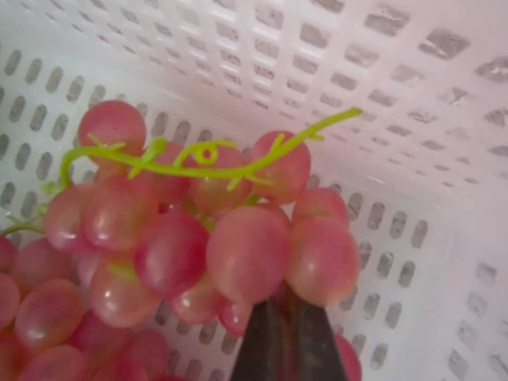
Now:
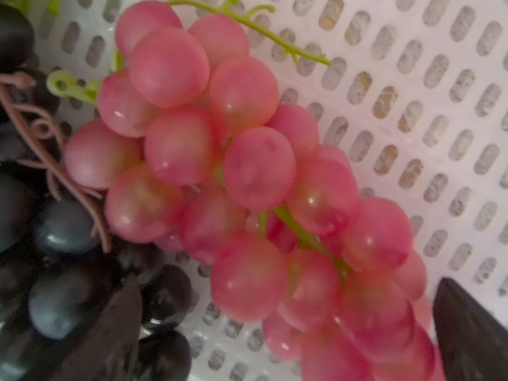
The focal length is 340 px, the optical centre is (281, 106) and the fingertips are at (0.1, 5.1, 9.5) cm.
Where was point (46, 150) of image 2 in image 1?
out of view
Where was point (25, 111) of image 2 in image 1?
out of view
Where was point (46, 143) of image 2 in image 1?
out of view
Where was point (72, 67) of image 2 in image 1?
out of view
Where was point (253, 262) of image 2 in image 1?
out of view
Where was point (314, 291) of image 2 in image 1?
out of view
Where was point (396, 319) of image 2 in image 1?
out of view
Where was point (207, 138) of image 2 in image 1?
[6, 366]
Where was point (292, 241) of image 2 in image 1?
out of view
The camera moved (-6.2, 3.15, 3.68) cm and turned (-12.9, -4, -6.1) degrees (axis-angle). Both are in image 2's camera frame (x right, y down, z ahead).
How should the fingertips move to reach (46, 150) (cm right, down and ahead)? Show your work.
In image 1: out of view, so can't triangulate
Depth ≈ 9.3 cm
Right of the camera = (x - centre x) * depth / focal length = (46 - 281) * 9.3 / 340 = -6.4 cm
Down from the camera = (y - centre y) * depth / focal length = (150 - 106) * 9.3 / 340 = 1.2 cm
From the fingertips = (right, down, depth) - fingertips = (-6.4, 1.2, 9.3) - (0.1, 5.1, 9.5) = (-6.5, -3.9, -0.2) cm
Between the fingers? no
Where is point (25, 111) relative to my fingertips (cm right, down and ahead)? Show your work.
In image 1: out of view, so can't triangulate
Depth ≈ 9.4 cm
Right of the camera = (x - centre x) * depth / focal length = (25 - 281) * 9.4 / 340 = -7.1 cm
Down from the camera = (y - centre y) * depth / focal length = (111 - 106) * 9.4 / 340 = 0.1 cm
From the fingertips = (right, down, depth) - fingertips = (-7.1, 0.1, 9.4) - (0.1, 5.1, 9.5) = (-7.2, -5.0, -0.1) cm
Between the fingers? no
